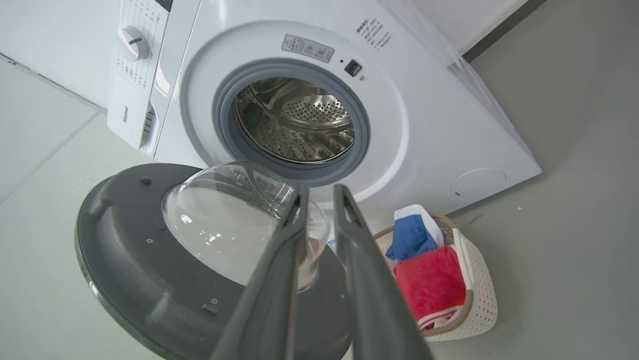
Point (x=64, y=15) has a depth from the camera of 98.5 cm.
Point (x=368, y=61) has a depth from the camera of 39.8 cm.
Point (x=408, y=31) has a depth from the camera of 34.4 cm.
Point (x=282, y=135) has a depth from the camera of 90.3 cm.
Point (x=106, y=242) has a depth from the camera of 27.1 cm.
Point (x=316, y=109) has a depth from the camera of 89.3 cm.
